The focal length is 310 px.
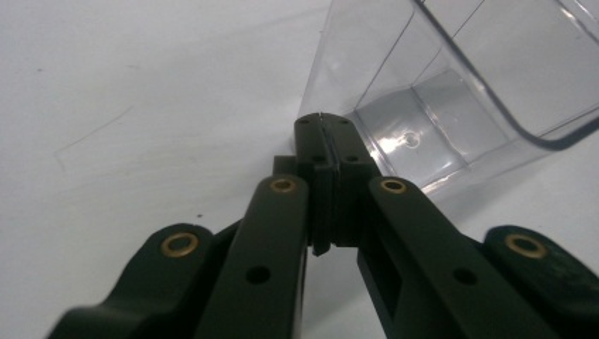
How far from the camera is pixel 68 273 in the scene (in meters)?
0.116

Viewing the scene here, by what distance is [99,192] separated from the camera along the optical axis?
0.128 meters

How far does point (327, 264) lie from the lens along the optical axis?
13.4 cm

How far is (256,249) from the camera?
0.198 feet

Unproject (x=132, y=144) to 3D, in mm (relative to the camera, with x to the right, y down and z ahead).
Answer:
(-76, -11, 138)

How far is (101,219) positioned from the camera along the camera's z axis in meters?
0.125

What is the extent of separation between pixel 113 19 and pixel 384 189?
0.167 metres

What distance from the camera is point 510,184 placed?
0.167m

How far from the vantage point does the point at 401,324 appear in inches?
2.55

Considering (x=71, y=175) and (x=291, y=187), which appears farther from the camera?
(x=71, y=175)

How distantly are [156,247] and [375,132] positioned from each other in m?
0.129

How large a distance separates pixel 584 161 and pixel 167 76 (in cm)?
24.1

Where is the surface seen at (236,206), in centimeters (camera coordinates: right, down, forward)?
(-2.8, 1.7, 13.7)

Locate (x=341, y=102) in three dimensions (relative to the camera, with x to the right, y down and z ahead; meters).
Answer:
(0.023, -0.037, 0.167)

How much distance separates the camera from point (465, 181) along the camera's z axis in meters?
0.164

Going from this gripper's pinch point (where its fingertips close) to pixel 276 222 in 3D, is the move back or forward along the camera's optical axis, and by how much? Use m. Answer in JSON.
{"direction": "back", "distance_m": 0.039}

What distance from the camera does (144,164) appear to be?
13.6cm

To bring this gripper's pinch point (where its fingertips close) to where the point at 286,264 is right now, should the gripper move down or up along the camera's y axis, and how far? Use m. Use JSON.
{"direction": "down", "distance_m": 0.022}

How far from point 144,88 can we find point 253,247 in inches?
4.87

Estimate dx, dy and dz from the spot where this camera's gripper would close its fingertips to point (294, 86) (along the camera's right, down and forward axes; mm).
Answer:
(-7, -40, 57)

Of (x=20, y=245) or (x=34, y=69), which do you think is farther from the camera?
(x=34, y=69)

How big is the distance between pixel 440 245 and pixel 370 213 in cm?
2.1

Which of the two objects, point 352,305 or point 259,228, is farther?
point 352,305

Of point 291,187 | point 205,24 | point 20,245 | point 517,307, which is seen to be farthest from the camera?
point 205,24

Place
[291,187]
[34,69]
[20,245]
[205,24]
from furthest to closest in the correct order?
1. [205,24]
2. [34,69]
3. [20,245]
4. [291,187]

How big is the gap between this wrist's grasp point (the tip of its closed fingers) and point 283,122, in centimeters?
5.4
